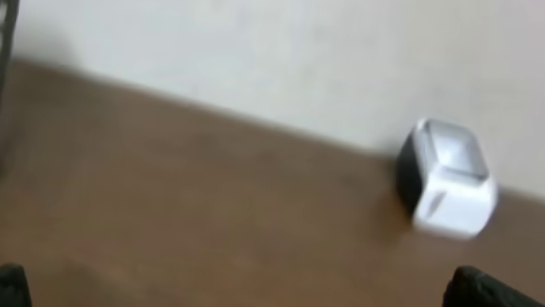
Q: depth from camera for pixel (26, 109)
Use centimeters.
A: Somewhere near 47.4 cm.
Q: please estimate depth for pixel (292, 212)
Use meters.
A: Approximately 0.469 m.
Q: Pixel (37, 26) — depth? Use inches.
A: The depth is 21.9 in.
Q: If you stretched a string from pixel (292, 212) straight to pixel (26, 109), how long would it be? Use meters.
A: Estimated: 0.322 m.
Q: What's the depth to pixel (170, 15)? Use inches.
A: It's about 21.8 in away.
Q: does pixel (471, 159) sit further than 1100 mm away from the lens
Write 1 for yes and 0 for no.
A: 0
